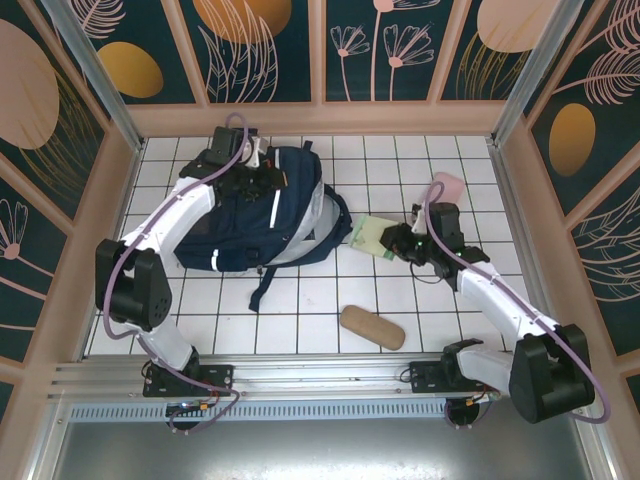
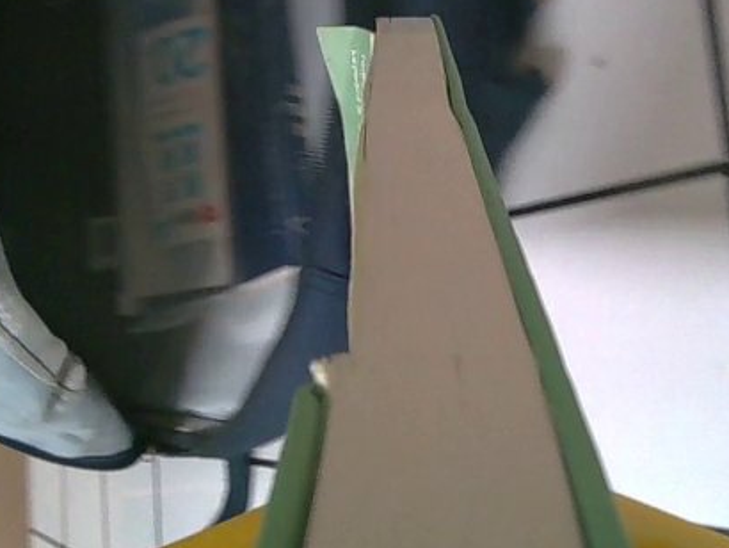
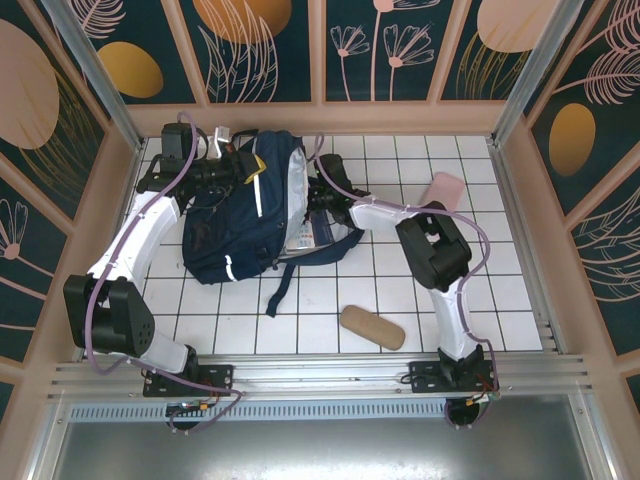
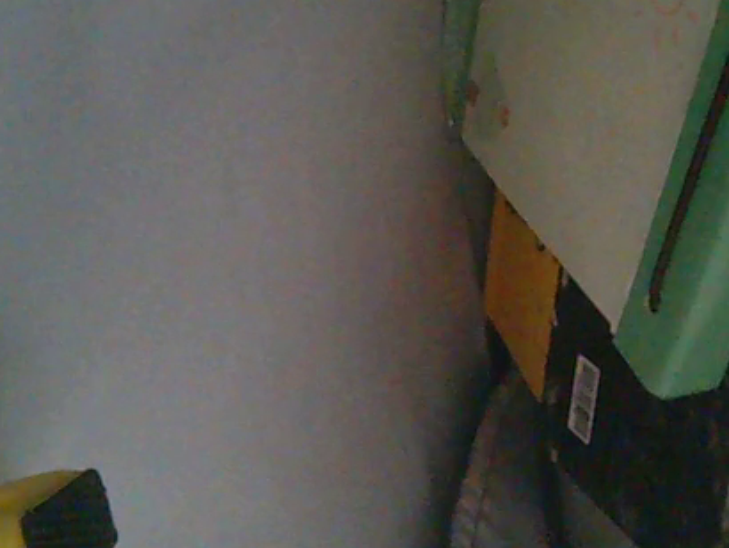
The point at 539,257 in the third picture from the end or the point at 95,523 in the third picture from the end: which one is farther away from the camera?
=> It's the point at 95,523 in the third picture from the end.
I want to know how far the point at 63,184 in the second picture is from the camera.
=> Around 32.2 centimetres.
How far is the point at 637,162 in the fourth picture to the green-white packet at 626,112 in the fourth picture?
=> ~1.1 centimetres
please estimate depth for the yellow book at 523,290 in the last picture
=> Close to 23.4 centimetres.
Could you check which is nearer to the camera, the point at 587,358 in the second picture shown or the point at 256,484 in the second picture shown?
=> The point at 587,358 in the second picture shown is the nearer one.
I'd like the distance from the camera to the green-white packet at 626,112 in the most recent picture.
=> Somewhere near 13.8 centimetres.
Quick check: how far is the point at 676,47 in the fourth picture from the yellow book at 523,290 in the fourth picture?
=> Roughly 12.3 centimetres in a straight line.
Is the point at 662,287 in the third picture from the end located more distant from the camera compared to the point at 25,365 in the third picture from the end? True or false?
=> false
